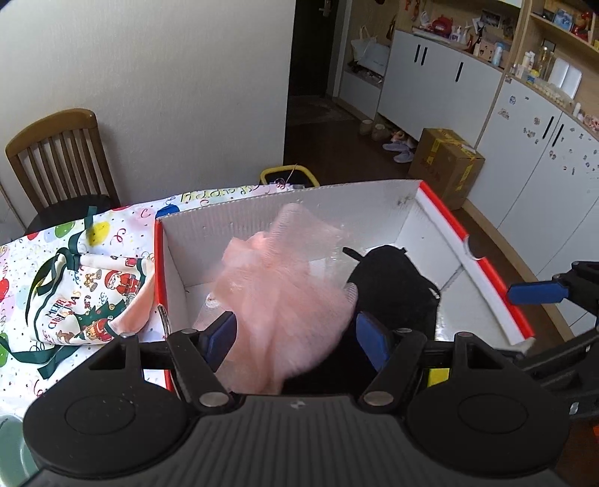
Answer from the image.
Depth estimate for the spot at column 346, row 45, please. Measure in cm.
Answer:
216.9 cm.
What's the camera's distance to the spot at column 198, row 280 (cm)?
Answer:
29.0 cm.
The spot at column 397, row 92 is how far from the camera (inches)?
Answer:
72.9 in.
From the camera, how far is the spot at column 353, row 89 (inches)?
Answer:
92.2 in.
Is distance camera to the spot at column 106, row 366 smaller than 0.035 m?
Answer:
No.
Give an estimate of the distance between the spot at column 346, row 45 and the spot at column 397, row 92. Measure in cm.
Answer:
86.4 cm.
